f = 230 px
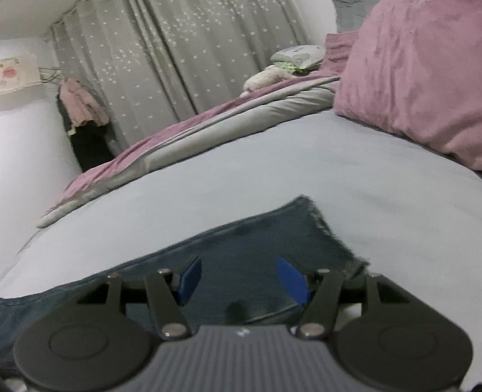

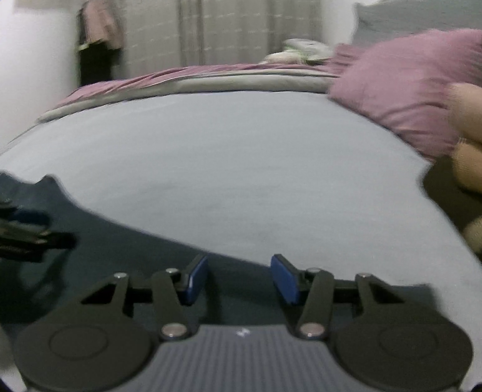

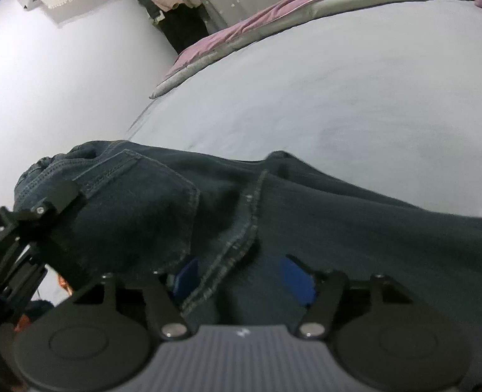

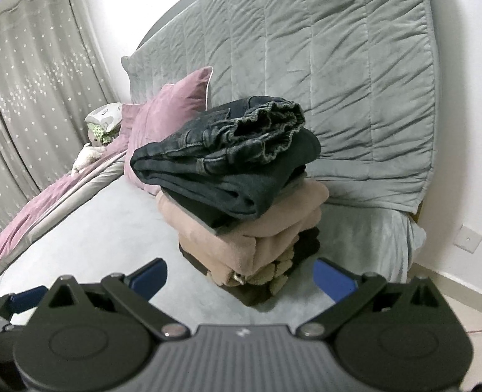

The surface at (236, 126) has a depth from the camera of 22.5 centimetres.
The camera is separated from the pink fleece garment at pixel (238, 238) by 27.4 centimetres.
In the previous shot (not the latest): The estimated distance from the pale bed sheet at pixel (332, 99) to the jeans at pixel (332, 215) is 20.8 centimetres.
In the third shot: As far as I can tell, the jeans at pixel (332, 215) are 15.2 centimetres from the camera.
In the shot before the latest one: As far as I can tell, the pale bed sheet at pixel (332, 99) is 28.6 centimetres from the camera.
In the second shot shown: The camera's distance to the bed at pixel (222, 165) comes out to 34.8 centimetres.
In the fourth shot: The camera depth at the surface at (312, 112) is 44.7 centimetres.
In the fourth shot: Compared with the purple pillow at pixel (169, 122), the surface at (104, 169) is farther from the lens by 52.1 centimetres.
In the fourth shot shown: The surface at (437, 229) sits 48.8 centimetres from the camera.
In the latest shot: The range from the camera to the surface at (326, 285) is 10.9 centimetres.
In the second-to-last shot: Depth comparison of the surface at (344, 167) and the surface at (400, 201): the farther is the surface at (344, 167).
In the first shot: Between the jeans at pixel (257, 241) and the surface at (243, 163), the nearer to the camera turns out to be the jeans at pixel (257, 241).
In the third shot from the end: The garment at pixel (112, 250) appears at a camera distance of 17.4 centimetres.
